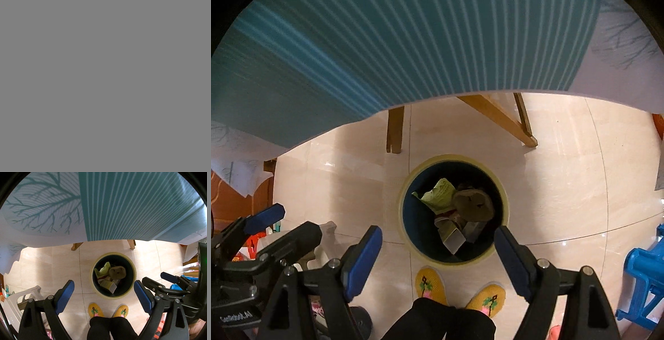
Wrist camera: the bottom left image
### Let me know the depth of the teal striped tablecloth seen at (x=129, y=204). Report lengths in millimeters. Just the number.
44

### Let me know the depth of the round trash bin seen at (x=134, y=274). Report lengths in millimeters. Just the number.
384

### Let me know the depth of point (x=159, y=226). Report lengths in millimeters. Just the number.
71

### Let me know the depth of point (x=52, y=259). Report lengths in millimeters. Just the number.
597

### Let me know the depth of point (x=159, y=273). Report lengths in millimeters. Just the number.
648

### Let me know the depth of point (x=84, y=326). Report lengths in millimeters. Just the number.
516

